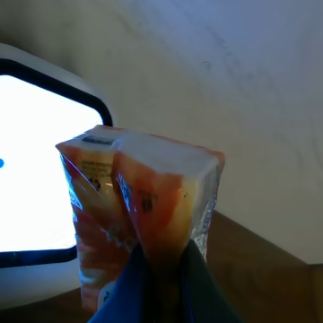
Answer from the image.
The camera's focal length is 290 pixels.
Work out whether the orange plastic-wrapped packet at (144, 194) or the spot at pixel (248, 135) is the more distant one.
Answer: The spot at pixel (248, 135)
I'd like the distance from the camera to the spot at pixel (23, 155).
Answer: About 5.0 inches
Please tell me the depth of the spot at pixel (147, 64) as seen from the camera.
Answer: About 7.6 inches
